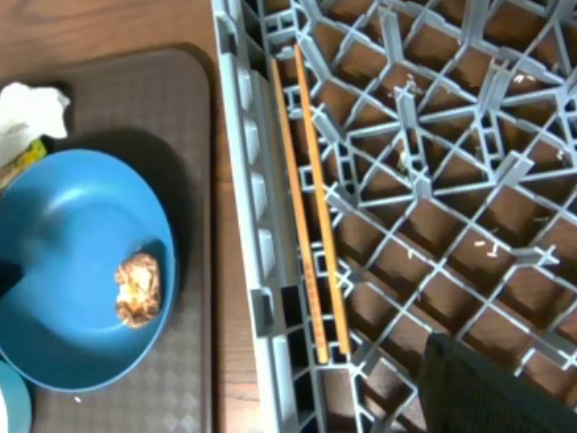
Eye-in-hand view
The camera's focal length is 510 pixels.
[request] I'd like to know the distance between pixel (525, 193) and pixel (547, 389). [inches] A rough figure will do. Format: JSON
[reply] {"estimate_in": 5}
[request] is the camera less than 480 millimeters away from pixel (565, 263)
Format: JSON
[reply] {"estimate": true}
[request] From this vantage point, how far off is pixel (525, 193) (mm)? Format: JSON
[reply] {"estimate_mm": 368}
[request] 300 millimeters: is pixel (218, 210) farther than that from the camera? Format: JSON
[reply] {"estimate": true}
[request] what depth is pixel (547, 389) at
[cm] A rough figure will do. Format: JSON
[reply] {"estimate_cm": 36}
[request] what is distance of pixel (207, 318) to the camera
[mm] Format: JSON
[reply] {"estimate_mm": 427}
